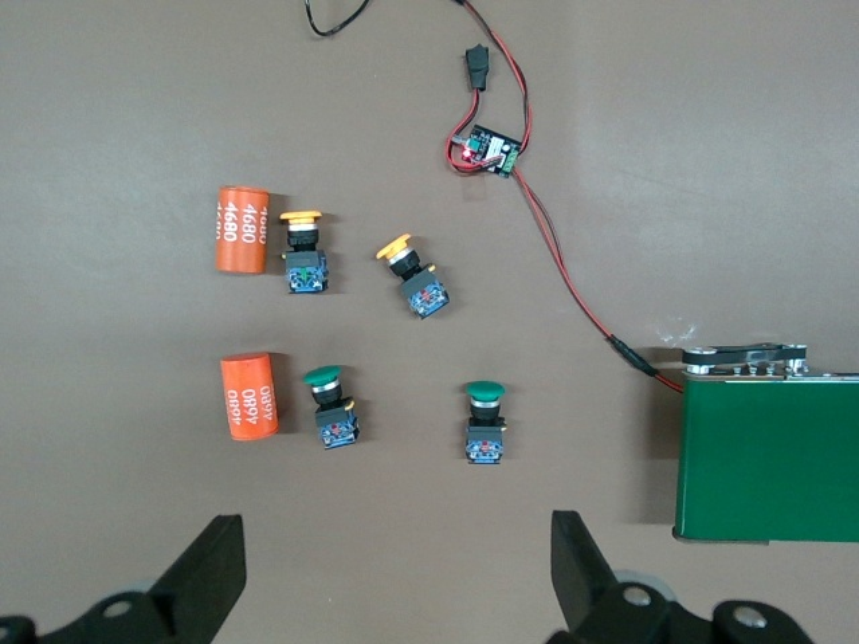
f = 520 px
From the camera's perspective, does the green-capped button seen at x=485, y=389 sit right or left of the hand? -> right
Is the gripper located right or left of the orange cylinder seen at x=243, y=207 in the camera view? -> right
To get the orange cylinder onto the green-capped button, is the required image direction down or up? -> down
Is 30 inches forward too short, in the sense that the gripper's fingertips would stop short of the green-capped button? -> no
